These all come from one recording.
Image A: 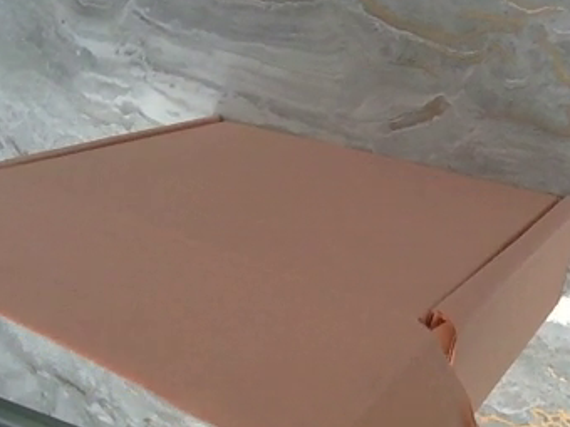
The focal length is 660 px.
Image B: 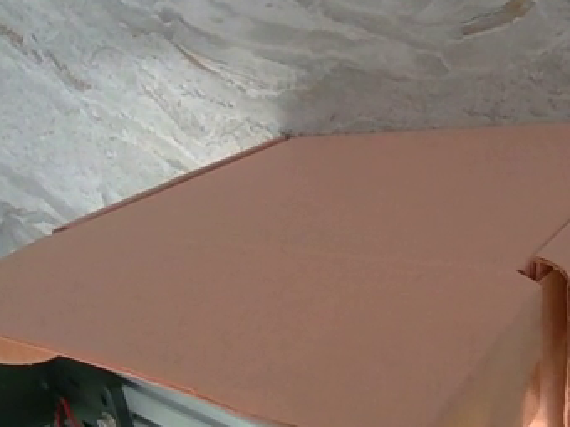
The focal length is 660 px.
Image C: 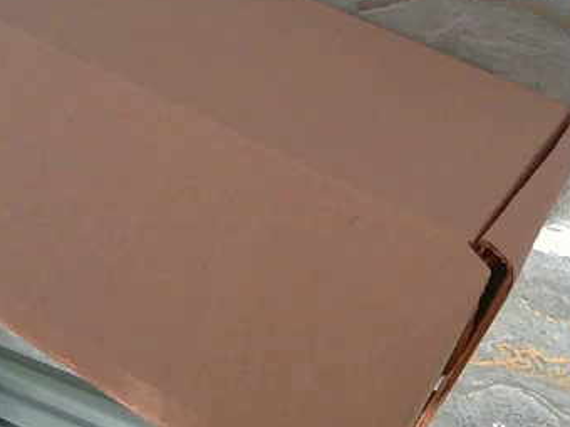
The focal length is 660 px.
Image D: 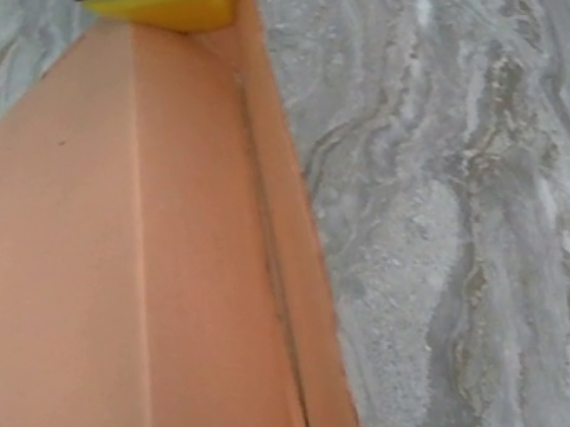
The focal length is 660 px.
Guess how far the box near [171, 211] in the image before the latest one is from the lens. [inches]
Roughly 3.6 inches.
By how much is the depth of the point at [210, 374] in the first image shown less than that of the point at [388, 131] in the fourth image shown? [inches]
10.2 inches.
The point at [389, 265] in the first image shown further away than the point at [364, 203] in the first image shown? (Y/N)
N.
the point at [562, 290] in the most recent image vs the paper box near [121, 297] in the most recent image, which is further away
The point at [562, 290] in the most recent image.
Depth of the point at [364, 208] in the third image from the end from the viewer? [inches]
Roughly 6.1 inches.
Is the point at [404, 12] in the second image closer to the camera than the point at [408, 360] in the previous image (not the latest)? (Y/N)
N.
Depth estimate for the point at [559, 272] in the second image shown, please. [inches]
Roughly 4.1 inches.
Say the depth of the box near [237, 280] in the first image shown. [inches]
Roughly 5.6 inches.
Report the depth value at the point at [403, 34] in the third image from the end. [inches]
Roughly 8.3 inches.
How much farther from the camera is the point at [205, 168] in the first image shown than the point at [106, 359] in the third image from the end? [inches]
3.8 inches.
